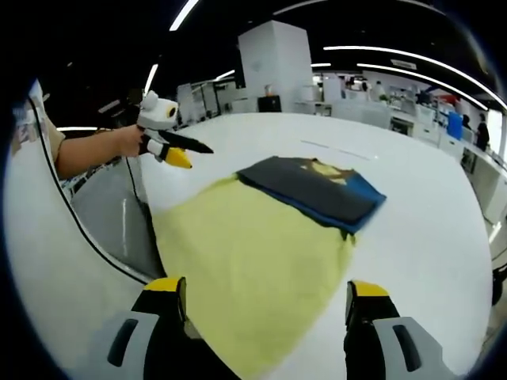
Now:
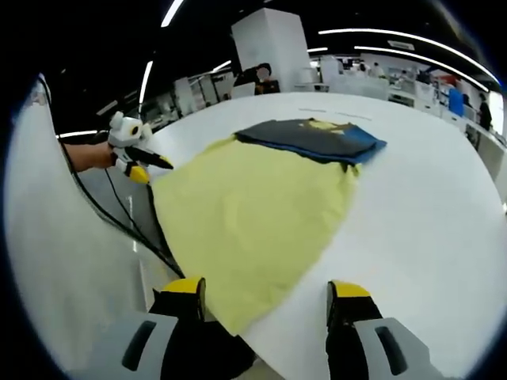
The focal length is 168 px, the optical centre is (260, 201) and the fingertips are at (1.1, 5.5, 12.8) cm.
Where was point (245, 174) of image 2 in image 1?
[249, 231]
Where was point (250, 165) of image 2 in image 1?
[254, 221]
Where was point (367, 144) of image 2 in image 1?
[368, 203]
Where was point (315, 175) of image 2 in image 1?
[315, 241]
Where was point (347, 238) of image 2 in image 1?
[338, 314]
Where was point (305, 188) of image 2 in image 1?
[304, 256]
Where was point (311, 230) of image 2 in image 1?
[307, 305]
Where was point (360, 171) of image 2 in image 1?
[358, 238]
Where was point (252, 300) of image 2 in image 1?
[252, 362]
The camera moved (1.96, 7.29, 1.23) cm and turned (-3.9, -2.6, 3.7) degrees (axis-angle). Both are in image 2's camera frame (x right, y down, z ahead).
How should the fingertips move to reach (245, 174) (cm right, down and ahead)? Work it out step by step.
In image 1: (249, 231)
Lens distortion: small
Corrected for the turn = (249, 231) rotated by (3.9, 2.6, -3.7) degrees = (258, 220)
Disparity in y = 220 - 174 = 46 px
Pixels from centre = 220 - 201 = 19 px
Depth = (focal length · move down - pixels from centre · move ahead) / disparity = (168 · 7.29 - 19 · 1.23) / 46 = (1224.72 - 23.37) / 46 = 1201.35 / 46 = 26.1 cm
Right of the camera ≈ -2.5 cm
Down from the camera ≈ -4.3 cm
From the fingertips = (right, down, depth) - fingertips = (-2.5, -4.3, 26.1) - (1.1, 5.5, 12.8) = (-3.6, -9.8, 13.3) cm
Between the fingers? no
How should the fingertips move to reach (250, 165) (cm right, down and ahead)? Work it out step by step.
In image 1: (254, 221)
Lens distortion: small
Corrected for the turn = (254, 221) rotated by (3.9, 2.6, -3.7) degrees = (263, 210)
Disparity in y = 210 - 165 = 45 px
Pixels from centre = 210 - 201 = 9 px
Depth = (focal length · move down - pixels from centre · move ahead) / disparity = (168 · 7.29 - 9 · 1.23) / 45 = (1224.72 - 11.07) / 45 = 1213.65 / 45 = 27.0 cm
Right of the camera = (x - centre x) · depth / focal length = (250 - 260) · 27.0 / 168 = -1.6 cm
Down from the camera = (y - centre y) · depth / focal length = (165 - 201) · 27.0 / 168 = -5.8 cm
From the fingertips = (right, down, depth) - fingertips = (-1.6, -5.8, 27.0) - (1.1, 5.5, 12.8) = (-2.7, -11.3, 14.2) cm
Between the fingers? no
